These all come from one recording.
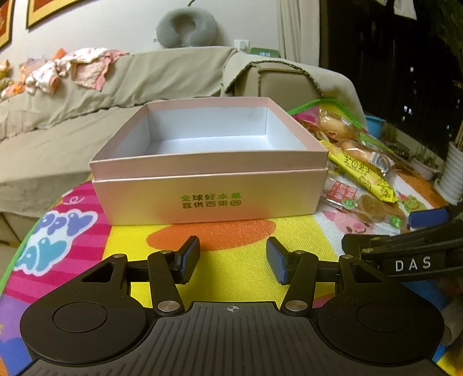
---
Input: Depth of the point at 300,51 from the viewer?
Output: about 72.7 centimeters
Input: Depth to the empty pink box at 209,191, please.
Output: about 16.7 centimeters
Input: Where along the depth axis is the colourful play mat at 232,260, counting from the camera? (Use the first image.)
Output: about 15.7 centimeters
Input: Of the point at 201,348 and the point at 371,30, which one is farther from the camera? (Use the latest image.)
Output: the point at 371,30
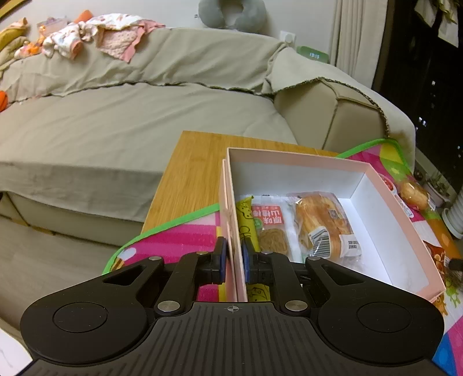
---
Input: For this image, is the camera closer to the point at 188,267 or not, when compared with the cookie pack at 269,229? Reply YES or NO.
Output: YES
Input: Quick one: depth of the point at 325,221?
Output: about 20.6 centimeters
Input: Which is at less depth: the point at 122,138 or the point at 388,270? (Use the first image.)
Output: the point at 388,270
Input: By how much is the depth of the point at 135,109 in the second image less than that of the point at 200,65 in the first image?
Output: 30.2 centimeters
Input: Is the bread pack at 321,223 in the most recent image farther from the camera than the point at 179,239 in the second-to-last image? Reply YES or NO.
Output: YES
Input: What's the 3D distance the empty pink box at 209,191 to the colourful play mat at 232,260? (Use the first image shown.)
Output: about 5.6 centimeters
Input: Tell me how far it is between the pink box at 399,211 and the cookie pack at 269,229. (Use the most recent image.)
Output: about 14.8 centimeters
